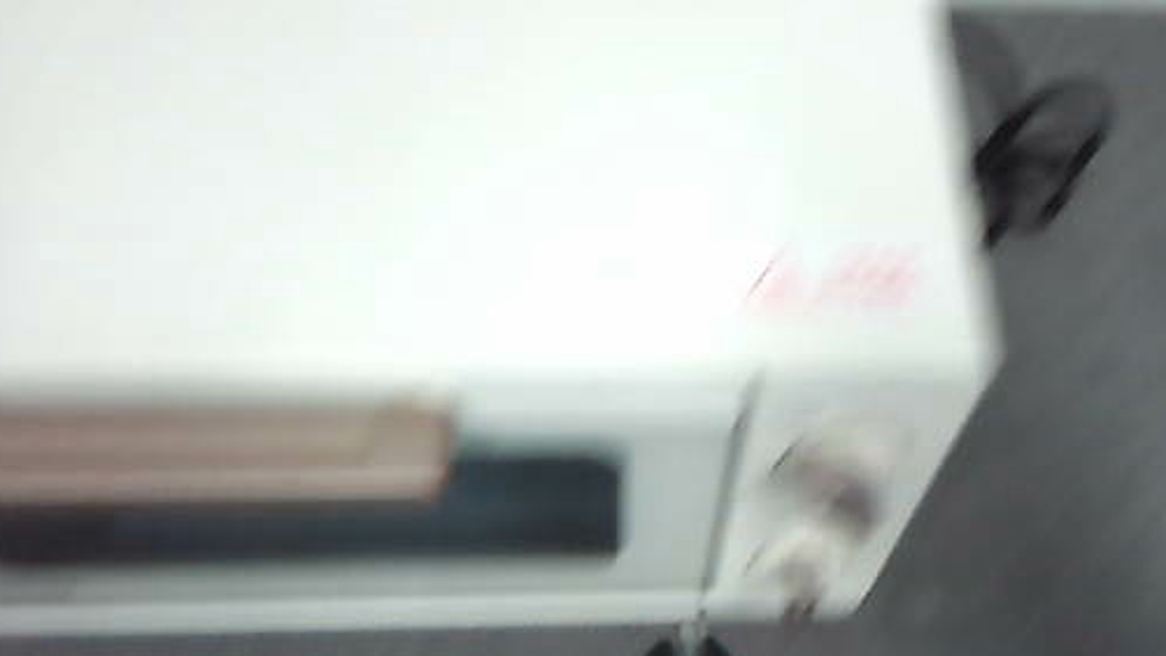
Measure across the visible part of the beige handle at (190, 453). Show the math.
Real size ≈ 2.6 cm
Edges: (190, 403), (190, 503)
Size in pixels = 503 - 403 = 100 px
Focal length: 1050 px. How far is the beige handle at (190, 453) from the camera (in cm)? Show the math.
Distance = focal length · real size / size in pixels = 1050 · 2.6 / 100 = 27.3 cm
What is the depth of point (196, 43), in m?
0.311
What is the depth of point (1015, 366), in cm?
52.9
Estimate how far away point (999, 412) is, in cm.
51.4
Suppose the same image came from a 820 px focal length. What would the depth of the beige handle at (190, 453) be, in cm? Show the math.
Distance = focal length · real size / size in pixels = 820 · 2.6 / 100 = 21.3 cm
